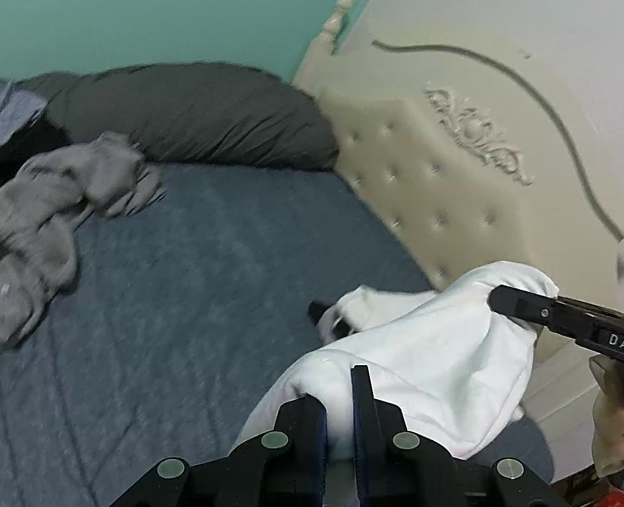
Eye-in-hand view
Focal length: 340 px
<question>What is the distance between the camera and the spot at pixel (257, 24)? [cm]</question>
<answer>94.9 cm</answer>
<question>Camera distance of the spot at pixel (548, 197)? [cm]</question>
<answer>60.7 cm</answer>
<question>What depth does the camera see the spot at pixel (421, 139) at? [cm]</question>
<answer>84.4 cm</answer>
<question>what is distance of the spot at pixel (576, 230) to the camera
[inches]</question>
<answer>22.2 in</answer>
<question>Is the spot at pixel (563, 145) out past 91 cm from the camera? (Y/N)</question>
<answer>N</answer>
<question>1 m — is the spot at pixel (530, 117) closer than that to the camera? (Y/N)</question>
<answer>Y</answer>
